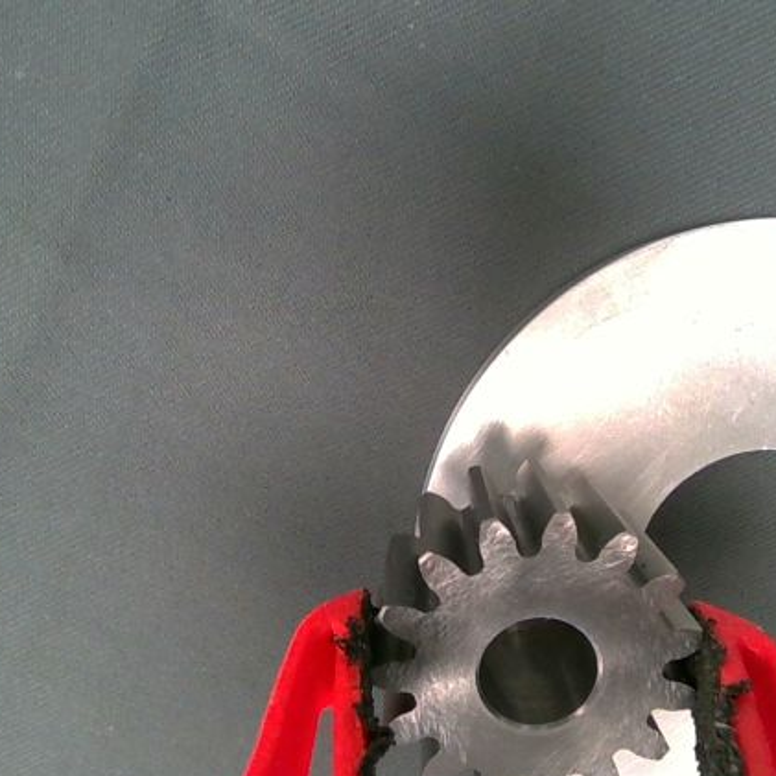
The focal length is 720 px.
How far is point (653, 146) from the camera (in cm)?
13.2
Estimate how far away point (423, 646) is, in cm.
8.9
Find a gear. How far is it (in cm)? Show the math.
Pixel: (557, 625)
Edges: (424, 605), (685, 707)
Size in the image = sqrt((685 - 424)^2 + (707 - 605)^2) = 280 px
Real size ≈ 3.6 cm
Distance = focal length * real size / size in the image = 720 * 3.6 / 280 = 9.3 cm
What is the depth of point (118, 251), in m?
0.128
